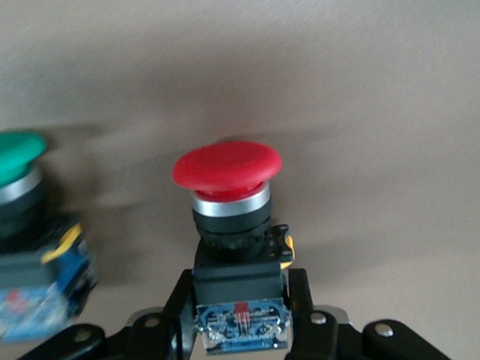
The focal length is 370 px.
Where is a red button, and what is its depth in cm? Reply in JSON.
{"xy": [226, 170], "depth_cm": 12.9}
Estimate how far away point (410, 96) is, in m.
0.152
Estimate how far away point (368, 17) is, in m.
0.141
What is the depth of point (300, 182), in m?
0.162
